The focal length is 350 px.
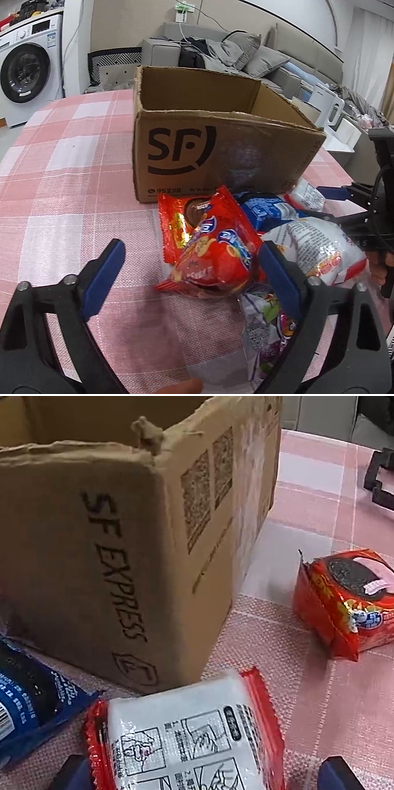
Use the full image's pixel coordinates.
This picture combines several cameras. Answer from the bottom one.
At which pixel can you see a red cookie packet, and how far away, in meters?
(361, 603), 0.157 meters

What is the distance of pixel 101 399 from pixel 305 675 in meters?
0.26

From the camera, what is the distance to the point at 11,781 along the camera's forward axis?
0.425ft

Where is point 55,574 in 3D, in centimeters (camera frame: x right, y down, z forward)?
(-4.8, -0.8, 11.5)

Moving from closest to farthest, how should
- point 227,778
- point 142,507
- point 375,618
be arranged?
1. point 142,507
2. point 227,778
3. point 375,618

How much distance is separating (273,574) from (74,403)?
8.75 inches

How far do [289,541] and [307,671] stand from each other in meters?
0.11

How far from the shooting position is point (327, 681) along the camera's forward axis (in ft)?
0.54

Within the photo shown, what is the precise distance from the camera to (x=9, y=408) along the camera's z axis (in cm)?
25.5

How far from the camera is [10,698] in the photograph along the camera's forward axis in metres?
0.13

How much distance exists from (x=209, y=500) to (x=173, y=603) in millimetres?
36

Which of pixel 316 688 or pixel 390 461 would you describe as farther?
pixel 390 461

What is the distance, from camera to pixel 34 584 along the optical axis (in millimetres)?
126

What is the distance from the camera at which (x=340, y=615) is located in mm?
156

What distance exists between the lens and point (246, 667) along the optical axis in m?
0.17

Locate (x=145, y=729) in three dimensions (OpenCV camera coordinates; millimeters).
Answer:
(-19, 49, 119)

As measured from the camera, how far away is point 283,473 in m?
0.34

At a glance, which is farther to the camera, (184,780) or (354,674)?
(354,674)
